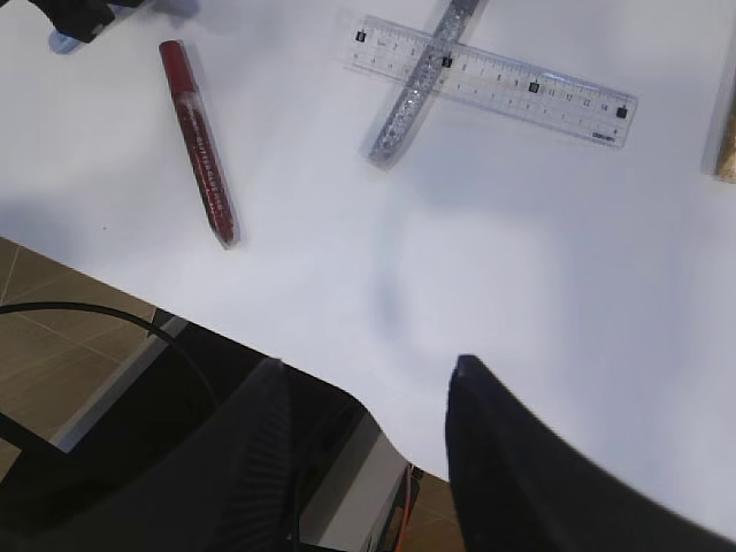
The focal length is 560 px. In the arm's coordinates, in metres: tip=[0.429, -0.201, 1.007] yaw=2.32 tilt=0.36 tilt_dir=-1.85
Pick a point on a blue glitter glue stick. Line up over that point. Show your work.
Blue glitter glue stick: at (420, 87)
Where the gripper would land: (427, 252)
Error right in the picture ≈ -0.005 m
Error up in the picture ≈ 0.096 m
Picture right, in the arm's axes = (cos(yaw), sin(yaw)) = (cos(2.32), sin(2.32)) = (-0.681, 0.732)
Picture up, in the arm's axes = (-sin(yaw), cos(yaw)) = (-0.732, -0.681)
Move = error right · picture right + error up · picture up = -0.005 · (-0.681, 0.732) + 0.096 · (-0.732, -0.681) = (-0.067, -0.069) m
New position = tip + move = (0.429, -0.201) + (-0.067, -0.069) = (0.362, -0.270) m
Distance to move = √((-0.067)² + (-0.069)²) = 0.096 m
Lined up before moving (within 0.02 m)? 0.096 ≥ 0.02, so no
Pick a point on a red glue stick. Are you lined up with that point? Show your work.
Red glue stick: at (197, 145)
Where the gripper would land: (427, 252)
Error right in the picture ≈ -0.140 m
Error up in the picture ≈ 0.064 m
Picture right, in the arm's axes = (cos(yaw), sin(yaw)) = (cos(2.32), sin(2.32)) = (-0.681, 0.732)
Picture up, in the arm's axes = (-sin(yaw), cos(yaw)) = (-0.732, -0.681)
Move = error right · picture right + error up · picture up = -0.140 · (-0.681, 0.732) + 0.064 · (-0.732, -0.681) = (0.048, -0.146) m
New position = tip + move = (0.429, -0.201) + (0.048, -0.146) = (0.477, -0.347) m
Distance to move = √(0.048² + (-0.146)²) = 0.154 m
Lined up (within 0.02 m)? 0.154 ≥ 0.02, so no
